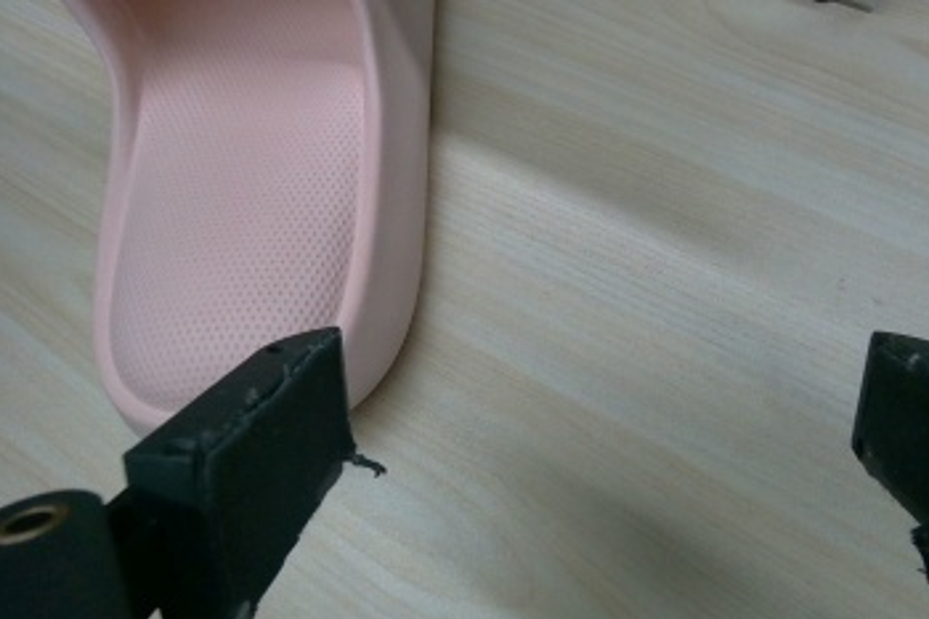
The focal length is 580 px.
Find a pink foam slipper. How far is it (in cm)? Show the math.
Position in the image: (261, 227)
Opposite edges: (104, 216), (423, 216)
Span in pixels = 423 - 104 = 319 px
Physical span ~ 8.9 cm
Distance from the camera = focal length * physical span / span in pixels = 580 * 8.9 / 319 = 16.2 cm
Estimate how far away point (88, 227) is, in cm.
19.5
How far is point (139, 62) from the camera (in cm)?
17.2
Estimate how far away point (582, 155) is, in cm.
18.1
